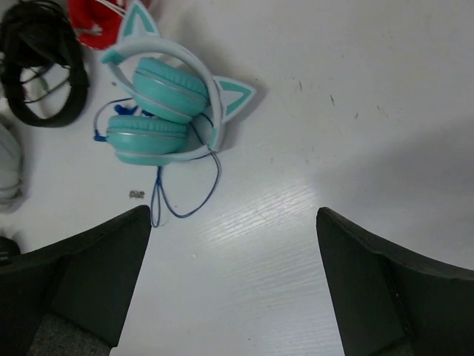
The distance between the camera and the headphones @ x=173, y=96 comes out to 293 millimeters.
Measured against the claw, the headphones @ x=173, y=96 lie left.
